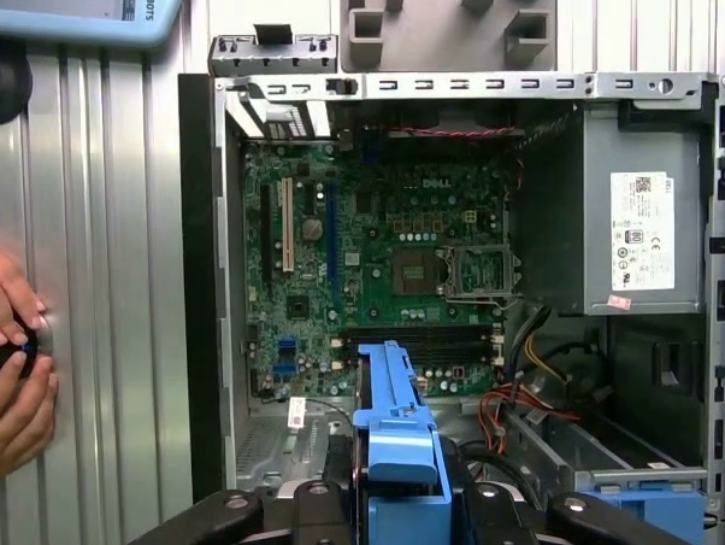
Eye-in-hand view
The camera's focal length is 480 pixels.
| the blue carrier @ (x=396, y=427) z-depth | 14 centimeters |
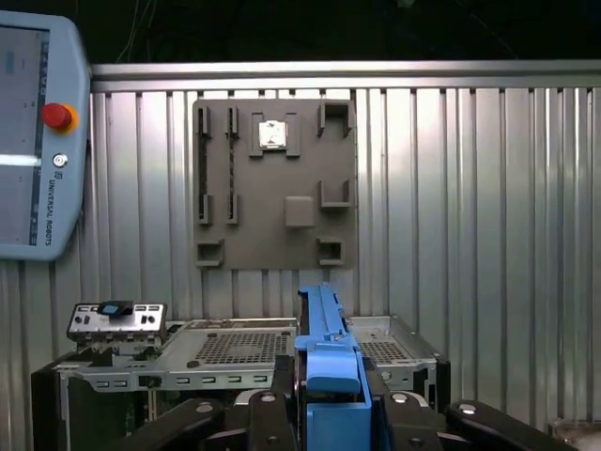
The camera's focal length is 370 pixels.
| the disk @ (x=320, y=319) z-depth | 18 centimeters |
